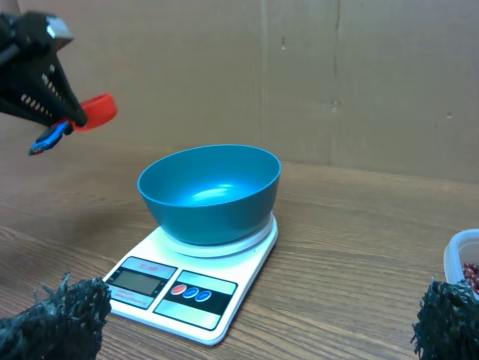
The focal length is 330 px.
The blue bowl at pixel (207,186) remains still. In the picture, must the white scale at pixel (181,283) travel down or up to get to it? up
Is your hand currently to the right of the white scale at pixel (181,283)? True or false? true
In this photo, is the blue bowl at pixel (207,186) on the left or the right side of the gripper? left
